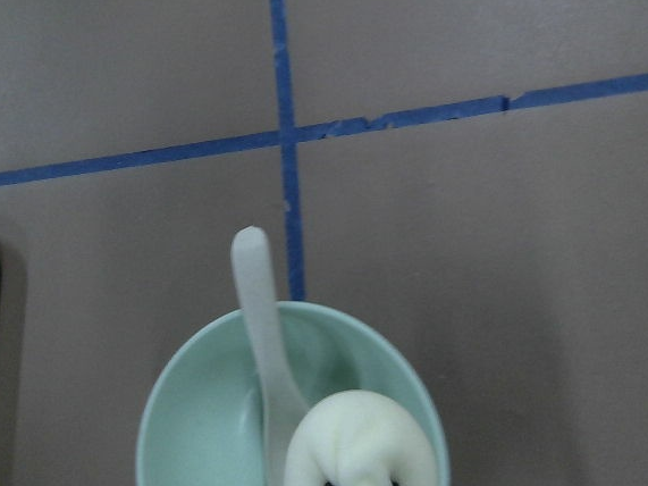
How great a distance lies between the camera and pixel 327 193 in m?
0.30

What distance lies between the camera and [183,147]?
0.33 m

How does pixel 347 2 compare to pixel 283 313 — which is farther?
pixel 347 2

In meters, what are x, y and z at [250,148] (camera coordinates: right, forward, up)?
(-0.045, 0.319, 0.058)

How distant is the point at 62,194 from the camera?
1.114ft

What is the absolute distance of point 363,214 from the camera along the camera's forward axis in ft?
0.97

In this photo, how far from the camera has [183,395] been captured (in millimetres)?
254

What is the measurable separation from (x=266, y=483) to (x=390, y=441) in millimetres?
119

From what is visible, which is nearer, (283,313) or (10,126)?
(283,313)

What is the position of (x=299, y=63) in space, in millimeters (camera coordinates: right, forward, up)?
(-16, 323, 112)

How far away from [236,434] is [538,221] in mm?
193

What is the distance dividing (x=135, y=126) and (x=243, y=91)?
7.5 centimetres

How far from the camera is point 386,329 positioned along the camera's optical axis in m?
0.28

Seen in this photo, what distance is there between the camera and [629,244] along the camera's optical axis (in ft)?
0.87

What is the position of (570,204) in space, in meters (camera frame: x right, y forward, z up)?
(0.129, 0.275, 0.020)

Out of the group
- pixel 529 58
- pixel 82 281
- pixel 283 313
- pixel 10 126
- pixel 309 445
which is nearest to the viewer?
pixel 309 445

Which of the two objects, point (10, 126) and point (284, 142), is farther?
point (10, 126)

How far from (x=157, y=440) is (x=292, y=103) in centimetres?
20.0

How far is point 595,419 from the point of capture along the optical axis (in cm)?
25.4

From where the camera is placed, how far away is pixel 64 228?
0.33 metres

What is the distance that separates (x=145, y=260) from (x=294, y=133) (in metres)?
0.12

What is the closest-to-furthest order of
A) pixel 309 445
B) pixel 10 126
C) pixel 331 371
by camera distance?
1. pixel 309 445
2. pixel 331 371
3. pixel 10 126

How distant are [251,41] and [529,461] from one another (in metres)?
0.29
